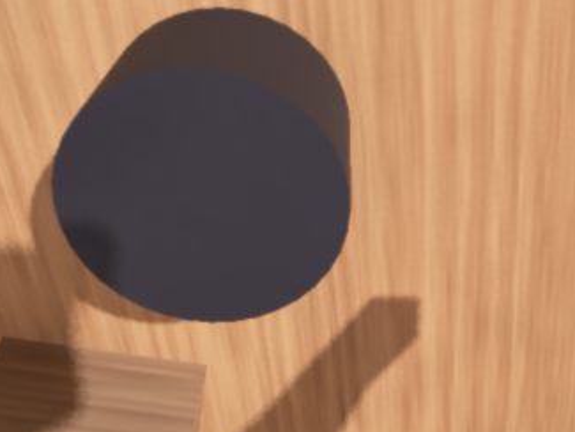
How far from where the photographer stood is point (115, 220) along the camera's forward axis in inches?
4.31

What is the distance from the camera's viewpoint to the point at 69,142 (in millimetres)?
103

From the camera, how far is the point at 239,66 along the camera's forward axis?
99mm

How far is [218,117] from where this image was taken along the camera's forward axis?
99mm

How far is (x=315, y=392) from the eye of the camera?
6.36 inches

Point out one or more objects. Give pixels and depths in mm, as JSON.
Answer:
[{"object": "cap", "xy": [209, 169], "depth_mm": 104}]

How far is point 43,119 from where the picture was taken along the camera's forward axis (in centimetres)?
13.1

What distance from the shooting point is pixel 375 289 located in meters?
0.146

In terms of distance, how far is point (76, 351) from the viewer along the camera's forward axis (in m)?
0.157
